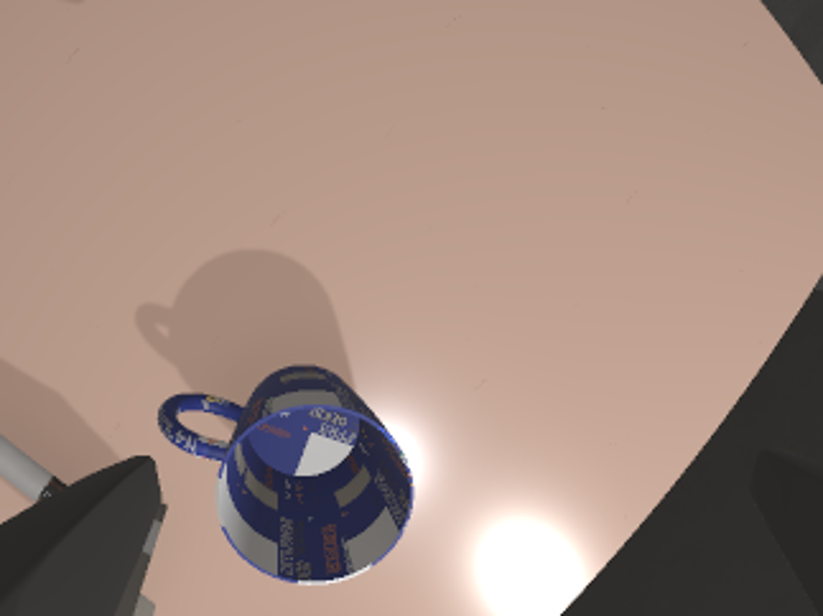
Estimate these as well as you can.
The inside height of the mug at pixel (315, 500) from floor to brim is 11.1 cm.
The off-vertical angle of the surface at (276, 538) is 4 degrees.
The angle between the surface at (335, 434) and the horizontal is 0 degrees.
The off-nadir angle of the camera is 14 degrees.
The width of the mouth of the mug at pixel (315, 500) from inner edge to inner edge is 8.6 cm.
